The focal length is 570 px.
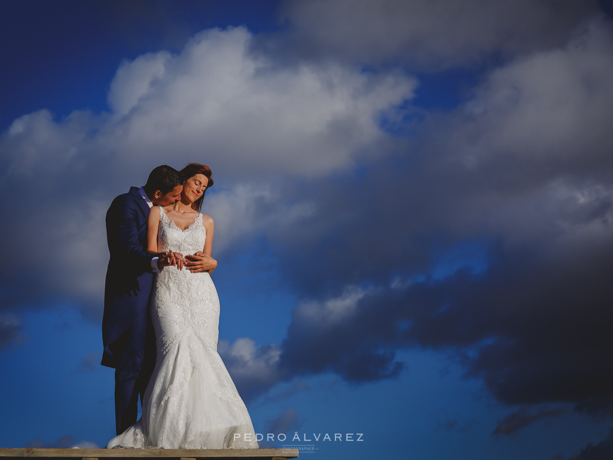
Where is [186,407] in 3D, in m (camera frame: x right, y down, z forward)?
(-1.41, 2.08, 6.62)

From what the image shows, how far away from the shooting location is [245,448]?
6.60 meters

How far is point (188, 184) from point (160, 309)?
176 centimetres

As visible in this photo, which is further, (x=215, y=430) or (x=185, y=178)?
(x=185, y=178)

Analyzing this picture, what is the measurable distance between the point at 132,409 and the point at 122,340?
0.87m

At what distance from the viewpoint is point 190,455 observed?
5956 millimetres

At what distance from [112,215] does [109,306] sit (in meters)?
1.19

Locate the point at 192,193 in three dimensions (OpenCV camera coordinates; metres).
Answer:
(-1.58, -0.51, 7.83)

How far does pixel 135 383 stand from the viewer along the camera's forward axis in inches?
282

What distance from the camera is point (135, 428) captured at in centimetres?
666

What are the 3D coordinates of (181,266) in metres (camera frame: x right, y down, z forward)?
(-1.57, 0.46, 7.09)

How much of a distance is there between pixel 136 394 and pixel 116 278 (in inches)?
59.1

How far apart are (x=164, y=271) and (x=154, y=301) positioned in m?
0.40

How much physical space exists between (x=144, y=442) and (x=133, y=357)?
1.10 meters

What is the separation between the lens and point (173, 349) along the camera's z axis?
697 cm

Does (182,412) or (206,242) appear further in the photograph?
(206,242)

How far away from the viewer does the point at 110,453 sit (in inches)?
230

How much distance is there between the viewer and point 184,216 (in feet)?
25.5

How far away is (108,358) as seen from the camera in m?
7.23

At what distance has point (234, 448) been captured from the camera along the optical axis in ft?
20.5

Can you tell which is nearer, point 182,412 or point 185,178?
point 182,412
